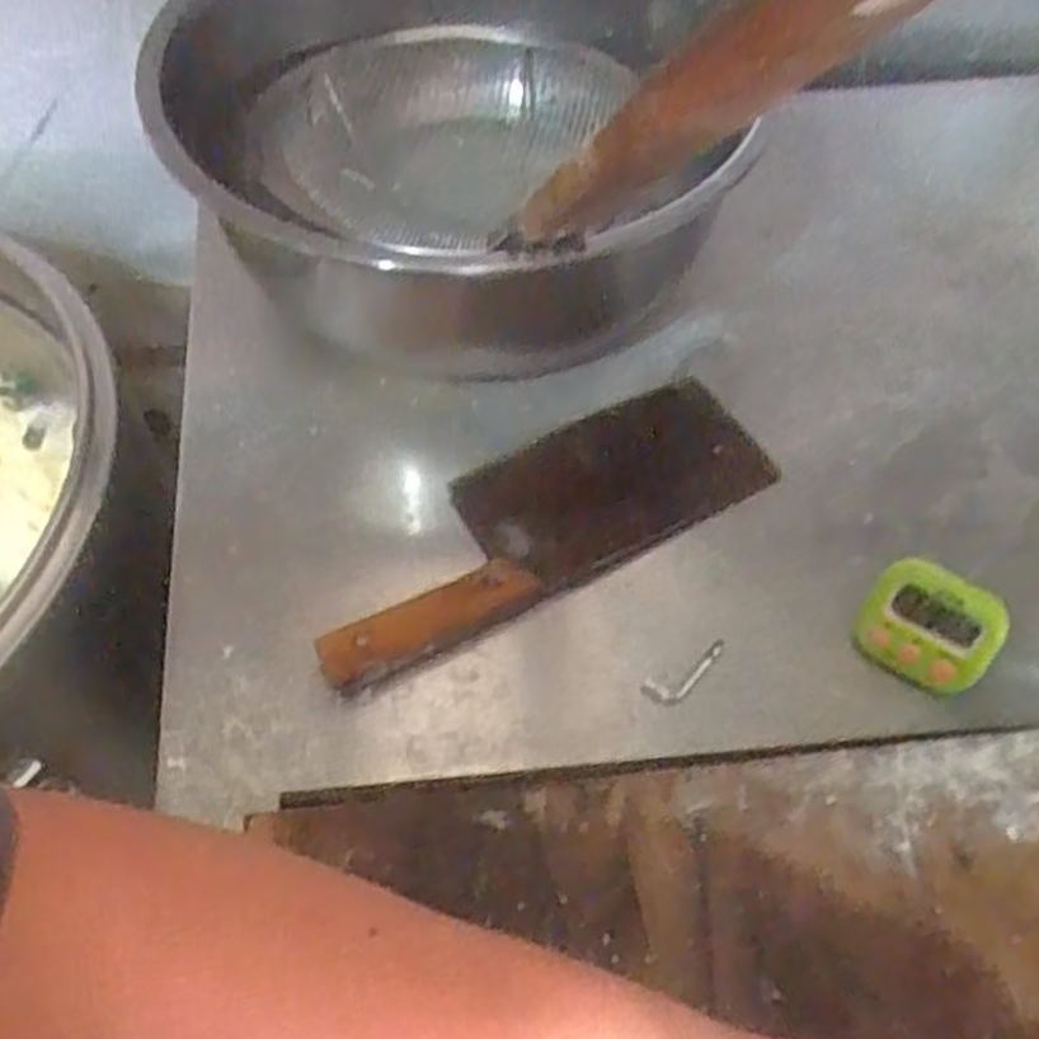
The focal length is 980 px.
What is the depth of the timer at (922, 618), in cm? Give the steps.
Endpoints: (866, 594), (994, 662)
Real span ≈ 7.3 cm
Span in the image = √((994 − 866)² + (662 − 594)²) = 145 px
Distance = focal length × real span ÷ span in the image = 980 × 7.3 ÷ 145 = 49.3 cm
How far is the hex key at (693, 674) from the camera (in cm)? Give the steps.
Endpoints: (641, 693), (724, 645)
Real span ≈ 5.0 cm
Span in the image = √((724 − 641)² + (693 − 645)²) = 96 px
Distance = focal length × real span ÷ span in the image = 980 × 5.0 ÷ 96 = 51.0 cm
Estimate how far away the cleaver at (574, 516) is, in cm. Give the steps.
Endpoints: (315, 654), (751, 436)
Real span ≈ 27.2 cm
Span in the image = √((751 − 315)² + (654 − 436)²) = 487 px
Distance = focal length × real span ÷ span in the image = 980 × 27.2 ÷ 487 = 54.7 cm
